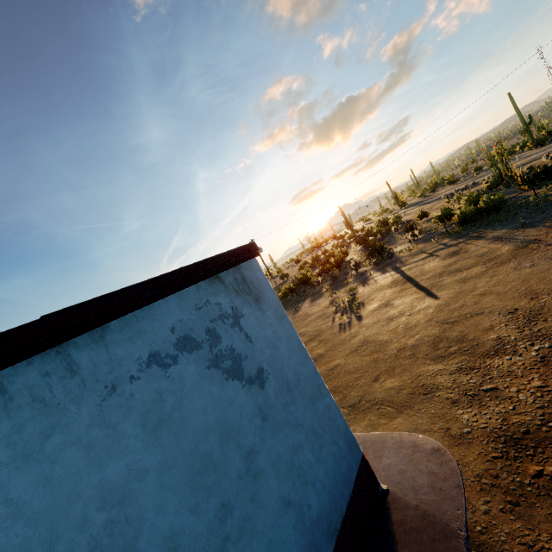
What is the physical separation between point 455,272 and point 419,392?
9.01 m

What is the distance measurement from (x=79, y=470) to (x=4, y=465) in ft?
1.60

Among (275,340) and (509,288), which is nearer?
(275,340)

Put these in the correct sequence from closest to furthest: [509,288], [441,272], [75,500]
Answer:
[75,500] → [509,288] → [441,272]

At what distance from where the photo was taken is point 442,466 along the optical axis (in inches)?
191

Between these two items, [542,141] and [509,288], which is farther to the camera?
[542,141]

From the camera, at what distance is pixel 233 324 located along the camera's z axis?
3.92m

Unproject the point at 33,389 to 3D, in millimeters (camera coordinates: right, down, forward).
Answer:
(-1931, 902, 2195)

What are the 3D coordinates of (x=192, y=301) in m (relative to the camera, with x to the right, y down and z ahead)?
(-1.08, 0.33, 3.58)

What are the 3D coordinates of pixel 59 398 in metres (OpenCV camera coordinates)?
(-1.79, 1.01, 2.29)

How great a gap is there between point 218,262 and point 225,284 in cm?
34

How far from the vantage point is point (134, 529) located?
7.61 ft

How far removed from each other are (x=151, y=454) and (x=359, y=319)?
12.9 meters

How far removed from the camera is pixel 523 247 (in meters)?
12.2

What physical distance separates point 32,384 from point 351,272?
91.3 ft

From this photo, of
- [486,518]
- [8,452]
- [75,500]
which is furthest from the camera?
[486,518]

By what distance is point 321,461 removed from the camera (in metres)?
4.15

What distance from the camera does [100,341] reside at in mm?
2654

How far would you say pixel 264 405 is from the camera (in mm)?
3779

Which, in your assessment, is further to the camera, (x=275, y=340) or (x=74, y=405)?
(x=275, y=340)

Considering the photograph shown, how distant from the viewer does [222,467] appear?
120 inches

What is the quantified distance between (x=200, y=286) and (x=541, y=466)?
18.6 feet

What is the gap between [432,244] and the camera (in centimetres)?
2158
